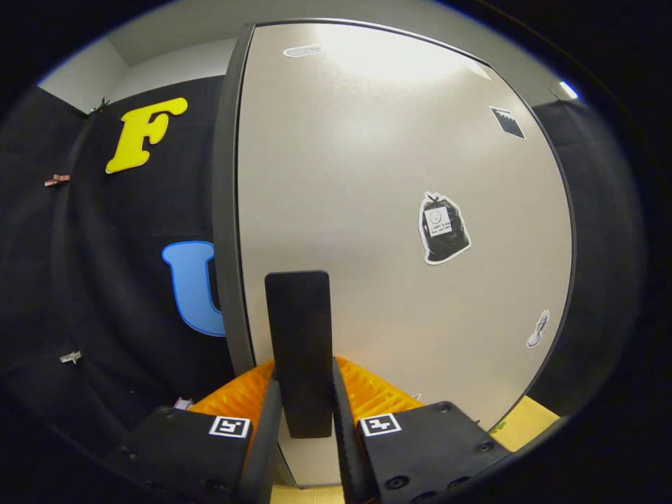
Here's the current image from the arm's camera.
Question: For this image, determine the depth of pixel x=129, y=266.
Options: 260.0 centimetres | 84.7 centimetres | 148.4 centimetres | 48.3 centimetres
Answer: 48.3 centimetres

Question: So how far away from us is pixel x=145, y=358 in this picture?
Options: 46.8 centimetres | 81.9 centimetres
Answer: 46.8 centimetres

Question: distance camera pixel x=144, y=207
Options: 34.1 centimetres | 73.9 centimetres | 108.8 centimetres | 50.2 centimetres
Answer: 50.2 centimetres

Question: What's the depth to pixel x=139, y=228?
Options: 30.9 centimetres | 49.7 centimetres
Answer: 49.7 centimetres

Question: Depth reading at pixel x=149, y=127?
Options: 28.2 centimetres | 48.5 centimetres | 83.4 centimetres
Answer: 48.5 centimetres

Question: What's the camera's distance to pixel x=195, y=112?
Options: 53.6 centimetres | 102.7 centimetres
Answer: 53.6 centimetres

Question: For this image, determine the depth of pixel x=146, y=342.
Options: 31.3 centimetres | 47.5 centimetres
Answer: 47.5 centimetres

